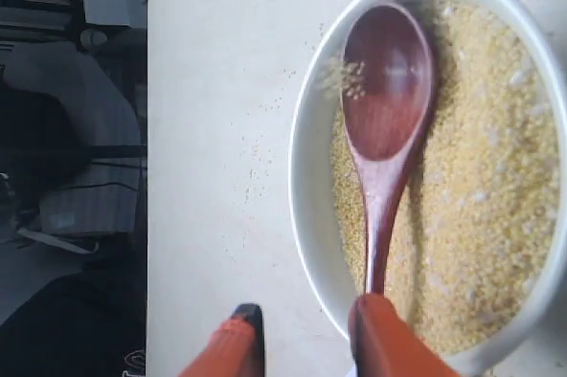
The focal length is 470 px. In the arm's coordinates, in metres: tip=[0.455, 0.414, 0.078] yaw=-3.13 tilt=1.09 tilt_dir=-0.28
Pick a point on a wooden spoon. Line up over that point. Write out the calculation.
Wooden spoon: at (386, 112)
Where the gripper would land: (435, 318)
Gap right in the picture: about -0.028 m
Gap up in the picture: about 0.063 m
Picture right, in the arm's axes = (cos(yaw), sin(yaw)) = (cos(-3.13), sin(-3.13)) = (-1.000, -0.012)
Picture up, in the arm's axes = (-sin(yaw), cos(yaw)) = (0.012, -1.000)
Move = gap right * picture right + gap up * picture up = -0.028 * (-1.000, -0.012) + 0.063 * (0.012, -1.000) = (0.029, -0.063) m
New position = tip + move = (0.455, 0.414) + (0.029, -0.063) = (0.484, 0.351) m
Distance to move = sqrt(0.029^2 + (-0.063)^2) = 0.069 m
Lined up before moving (within 0.02 m)? 0.069 >= 0.02, so no
